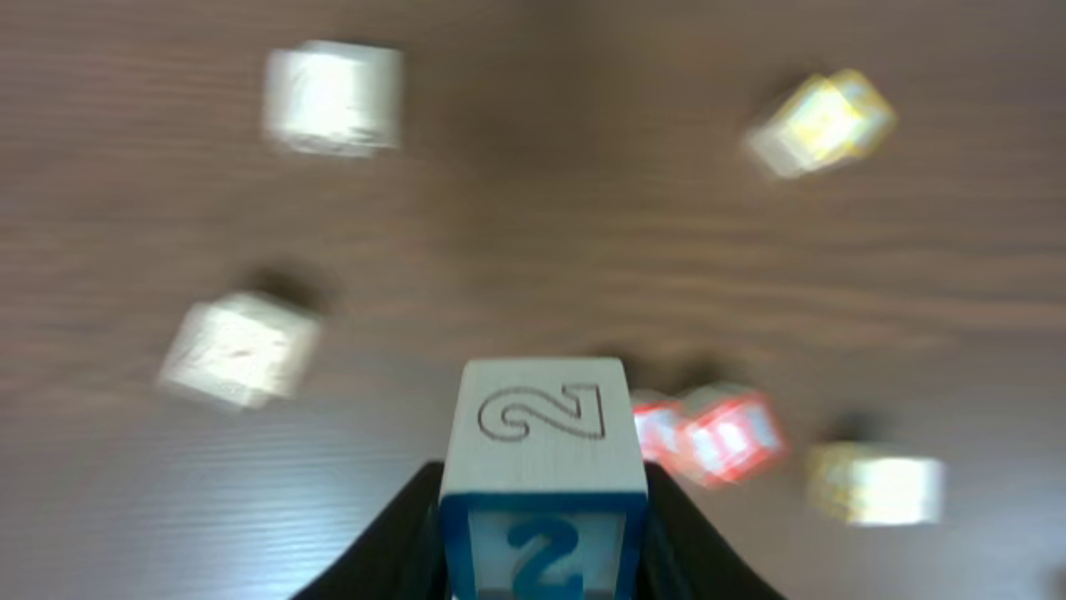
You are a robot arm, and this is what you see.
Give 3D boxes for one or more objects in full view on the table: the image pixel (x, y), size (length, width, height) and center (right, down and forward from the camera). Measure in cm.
white block: [240, 350], [5.0, 4.3, 3.2], [-11.4, 1.9, 20.3] cm
white block: [322, 97], [5.4, 5.3, 3.1], [-8.1, -8.2, 21.4] cm
yellow and white block: [841, 117], [10.1, 4.4, 3.2], [14.7, -8.7, 26.1] cm
yellow and white block: [855, 484], [8.0, 3.7, 3.1], [18.2, 9.4, 26.2] cm

